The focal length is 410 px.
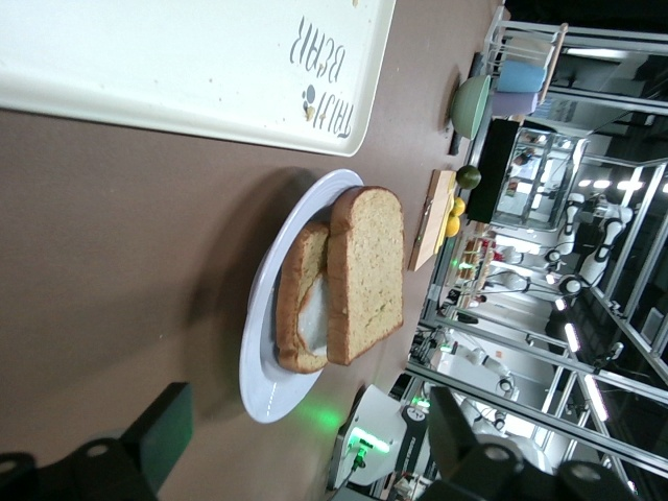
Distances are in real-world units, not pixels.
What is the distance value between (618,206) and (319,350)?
251.7cm

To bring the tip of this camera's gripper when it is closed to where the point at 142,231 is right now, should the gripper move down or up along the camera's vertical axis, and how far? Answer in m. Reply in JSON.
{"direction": "up", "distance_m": 0.074}

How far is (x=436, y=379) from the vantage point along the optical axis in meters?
1.543

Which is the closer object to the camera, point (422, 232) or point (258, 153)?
point (258, 153)

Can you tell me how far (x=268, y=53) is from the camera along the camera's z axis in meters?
0.243

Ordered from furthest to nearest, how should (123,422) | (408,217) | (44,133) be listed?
(408,217) > (123,422) > (44,133)

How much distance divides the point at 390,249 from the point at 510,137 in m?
1.651

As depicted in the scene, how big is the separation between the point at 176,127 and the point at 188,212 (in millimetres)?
47

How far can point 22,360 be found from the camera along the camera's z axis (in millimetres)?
158

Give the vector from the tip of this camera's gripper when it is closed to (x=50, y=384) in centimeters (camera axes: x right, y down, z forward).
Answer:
(-11.3, -0.7, 0.8)

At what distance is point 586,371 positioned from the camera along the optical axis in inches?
73.49

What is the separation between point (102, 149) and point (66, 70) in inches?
1.27

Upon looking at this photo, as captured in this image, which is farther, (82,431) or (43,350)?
(82,431)

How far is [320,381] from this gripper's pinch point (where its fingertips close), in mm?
403

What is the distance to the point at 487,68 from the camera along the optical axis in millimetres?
1041

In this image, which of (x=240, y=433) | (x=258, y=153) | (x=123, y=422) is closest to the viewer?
(x=123, y=422)

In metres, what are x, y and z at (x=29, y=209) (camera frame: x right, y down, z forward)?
(-0.111, -0.017, 0.145)

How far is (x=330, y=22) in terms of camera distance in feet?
0.978

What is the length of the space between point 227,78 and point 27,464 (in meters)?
0.187

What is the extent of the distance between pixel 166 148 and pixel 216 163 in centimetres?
3.9

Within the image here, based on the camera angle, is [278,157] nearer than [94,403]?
No

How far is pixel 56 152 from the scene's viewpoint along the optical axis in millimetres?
148

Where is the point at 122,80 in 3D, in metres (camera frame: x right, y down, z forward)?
(-0.086, -0.070, 0.161)

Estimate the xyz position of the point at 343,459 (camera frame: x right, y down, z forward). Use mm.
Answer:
(13, 402, 790)

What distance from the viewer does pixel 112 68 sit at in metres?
0.155

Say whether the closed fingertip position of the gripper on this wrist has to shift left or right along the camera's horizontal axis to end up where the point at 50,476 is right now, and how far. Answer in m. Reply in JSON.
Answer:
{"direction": "left", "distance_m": 0.064}

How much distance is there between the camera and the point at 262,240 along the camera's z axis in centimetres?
30.4
